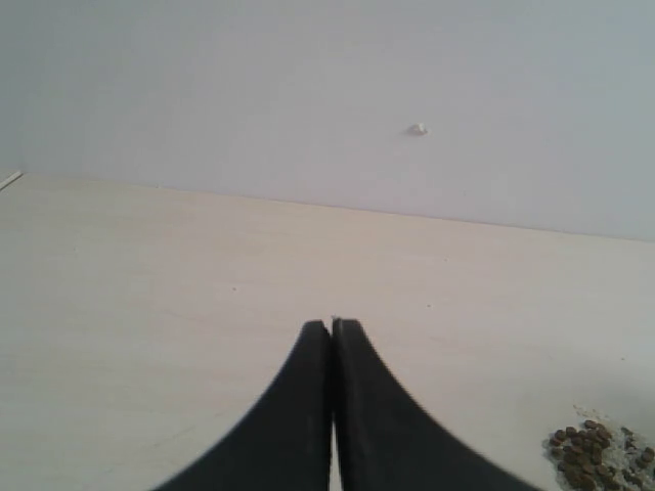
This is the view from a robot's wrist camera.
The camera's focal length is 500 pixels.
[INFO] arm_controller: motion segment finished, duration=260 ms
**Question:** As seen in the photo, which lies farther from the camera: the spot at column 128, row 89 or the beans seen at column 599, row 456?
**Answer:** The spot at column 128, row 89

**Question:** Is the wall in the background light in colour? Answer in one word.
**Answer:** Yes

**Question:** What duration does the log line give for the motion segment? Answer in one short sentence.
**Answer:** The motion segment took 260 ms.

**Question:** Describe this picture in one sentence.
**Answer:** A dark two-fingered gripper is held over a pale, mostly bare surface with a pile of small brown bean-like pieces at the lower right and a plain light wall behind.

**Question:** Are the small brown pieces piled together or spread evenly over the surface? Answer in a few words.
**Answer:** Piled together

